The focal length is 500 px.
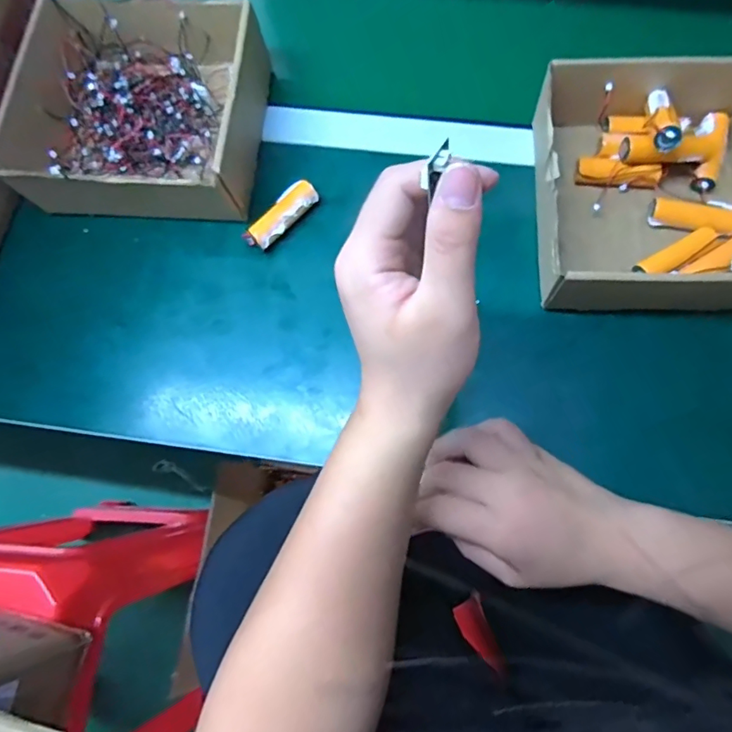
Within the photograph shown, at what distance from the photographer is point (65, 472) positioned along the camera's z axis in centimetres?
127.1

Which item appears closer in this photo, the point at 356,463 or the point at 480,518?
the point at 356,463

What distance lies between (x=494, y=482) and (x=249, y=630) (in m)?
0.174

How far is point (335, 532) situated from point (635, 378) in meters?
0.293

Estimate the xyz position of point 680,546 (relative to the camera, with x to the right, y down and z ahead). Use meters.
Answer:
(0.214, 0.122, 0.322)

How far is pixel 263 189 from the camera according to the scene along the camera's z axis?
1.574 feet

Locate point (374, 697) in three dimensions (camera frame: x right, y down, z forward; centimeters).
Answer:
(0.6, 19.3, 29.4)

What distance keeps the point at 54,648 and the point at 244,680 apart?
40.0 cm

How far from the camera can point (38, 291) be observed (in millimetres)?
488

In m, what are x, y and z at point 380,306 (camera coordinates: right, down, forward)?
(0.007, -0.028, 0.229)

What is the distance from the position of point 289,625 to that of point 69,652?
17.06 inches

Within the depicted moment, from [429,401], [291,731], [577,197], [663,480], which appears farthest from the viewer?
[577,197]

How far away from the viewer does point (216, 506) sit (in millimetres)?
912

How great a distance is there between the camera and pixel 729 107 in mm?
407

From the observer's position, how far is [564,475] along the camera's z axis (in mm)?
350

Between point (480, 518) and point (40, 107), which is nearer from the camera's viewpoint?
point (480, 518)

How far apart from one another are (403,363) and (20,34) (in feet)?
1.628

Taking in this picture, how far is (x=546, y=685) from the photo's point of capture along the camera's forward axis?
381 millimetres

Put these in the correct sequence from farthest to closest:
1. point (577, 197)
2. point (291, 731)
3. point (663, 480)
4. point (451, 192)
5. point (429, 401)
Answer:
point (577, 197) → point (663, 480) → point (291, 731) → point (429, 401) → point (451, 192)

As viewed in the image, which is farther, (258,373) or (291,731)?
(258,373)

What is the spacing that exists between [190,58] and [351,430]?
0.432 meters

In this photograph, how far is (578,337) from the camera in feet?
1.333

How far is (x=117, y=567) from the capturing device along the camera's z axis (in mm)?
758
